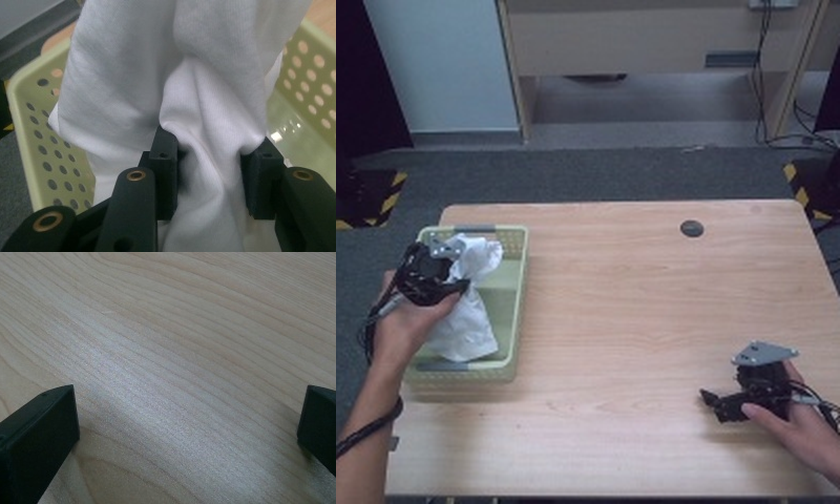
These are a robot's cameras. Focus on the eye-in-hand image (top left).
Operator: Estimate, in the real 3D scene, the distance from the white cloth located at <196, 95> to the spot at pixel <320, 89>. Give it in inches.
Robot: approximately 4.8 inches
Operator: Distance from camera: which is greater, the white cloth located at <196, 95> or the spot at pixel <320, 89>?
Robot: the spot at pixel <320, 89>
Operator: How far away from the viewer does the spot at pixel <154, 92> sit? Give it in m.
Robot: approximately 0.094 meters
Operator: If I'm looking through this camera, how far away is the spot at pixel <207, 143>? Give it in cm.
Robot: approximately 8.5 centimeters
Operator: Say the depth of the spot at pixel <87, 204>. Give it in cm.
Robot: approximately 18.7 centimeters
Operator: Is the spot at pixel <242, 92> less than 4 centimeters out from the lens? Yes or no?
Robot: no
